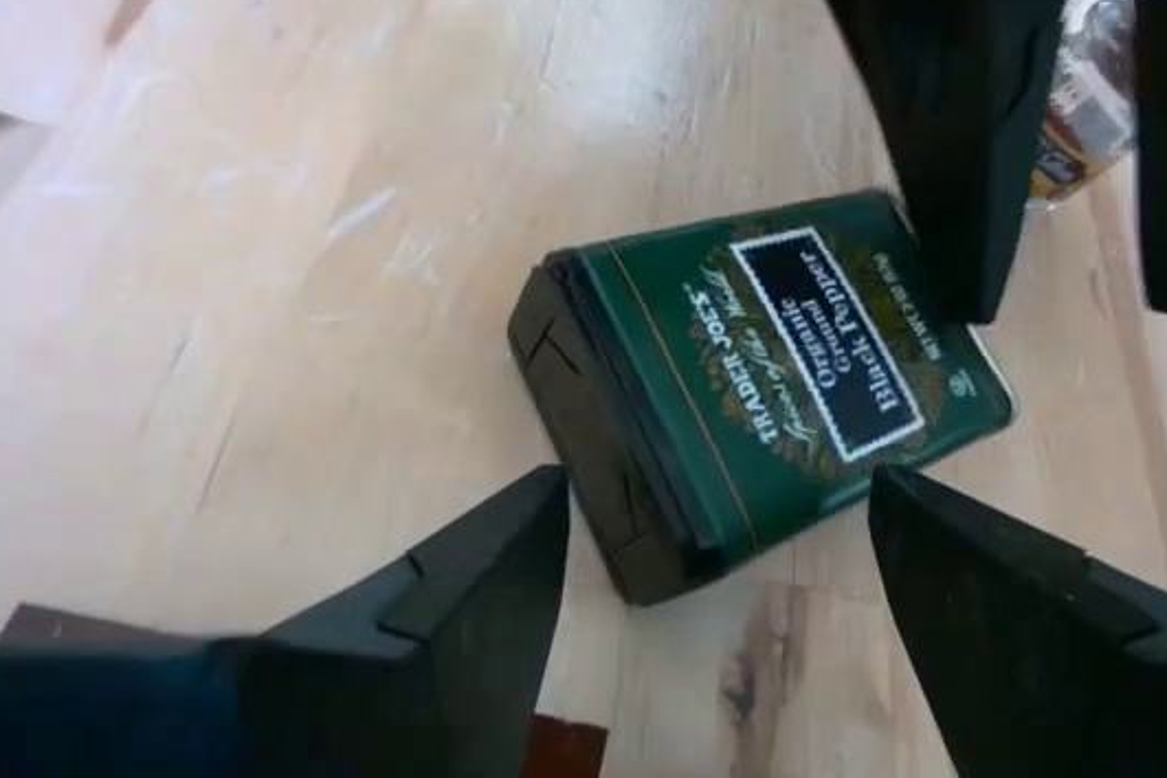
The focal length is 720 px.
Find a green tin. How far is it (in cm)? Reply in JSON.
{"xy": [743, 361], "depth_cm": 11.4}
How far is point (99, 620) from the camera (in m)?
0.09
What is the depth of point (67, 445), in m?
0.10
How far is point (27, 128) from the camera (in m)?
0.12
